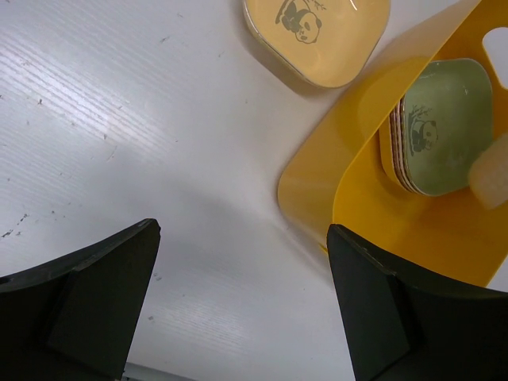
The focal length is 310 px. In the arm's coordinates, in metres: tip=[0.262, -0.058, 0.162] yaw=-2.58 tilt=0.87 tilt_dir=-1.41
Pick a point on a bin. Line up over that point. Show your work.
Bin: pixel (358, 182)
Spot straight below the gripper: (178, 196)
Offset right in the image ~ 0.206 m
Offset up in the image ~ 0.008 m
Image right, in the arm's axes = (cos(yaw), sin(yaw)) = (cos(-2.58), sin(-2.58)) = (-0.846, -0.533)
Image up, in the arm's axes = (-sin(yaw), cos(yaw)) = (0.533, -0.846)
Move = offset right * image right + offset up * image up = 0.206 * (-0.846, -0.533) + 0.008 * (0.533, -0.846) = (-0.170, -0.117) m
Goal = tip + move = (0.262, -0.058) + (-0.170, -0.117) = (0.092, -0.175) m
Distance to move = sqrt((-0.170)**2 + (-0.117)**2) = 0.206 m
Lined up already (within 0.02 m)? 0.206 >= 0.02, so no
